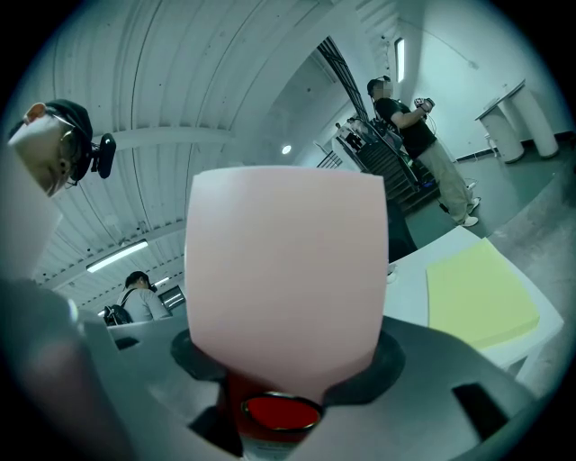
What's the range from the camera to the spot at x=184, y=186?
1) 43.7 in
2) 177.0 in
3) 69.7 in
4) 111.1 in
3
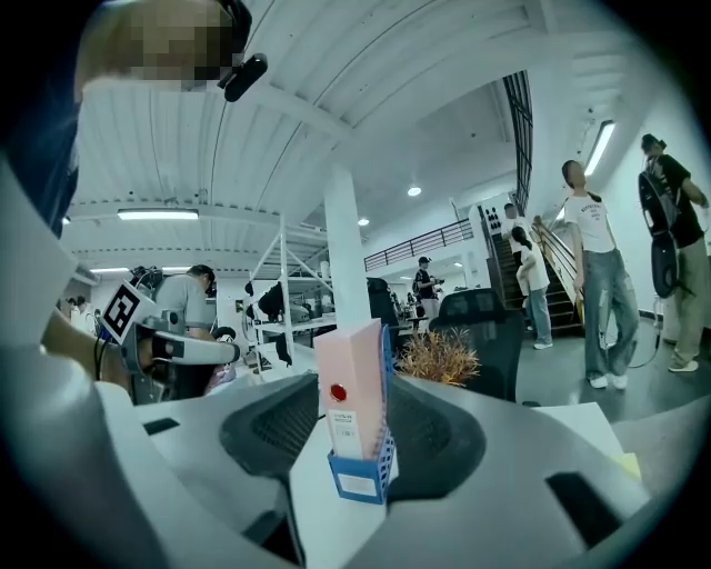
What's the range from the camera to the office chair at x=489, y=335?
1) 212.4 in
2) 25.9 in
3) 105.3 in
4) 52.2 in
2
